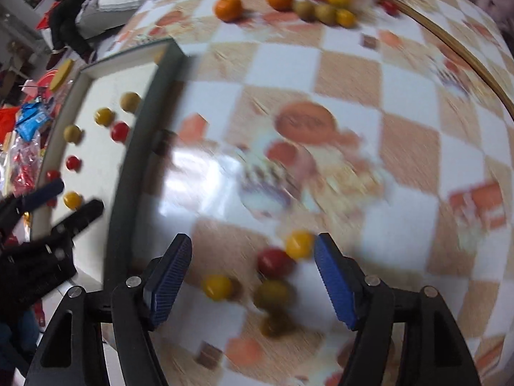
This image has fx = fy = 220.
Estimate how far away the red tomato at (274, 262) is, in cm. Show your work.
Actual span ≈ 2.2 cm
Edges: (262, 275), (285, 252)
Apparent span = √((285 - 262)² + (275 - 252)²) = 33 px
Depth = focal length × actual span / apparent span = 220 × 2.2 / 33 = 14.7 cm
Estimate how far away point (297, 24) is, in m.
0.207
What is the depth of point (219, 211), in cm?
17.6
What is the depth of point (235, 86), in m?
0.201
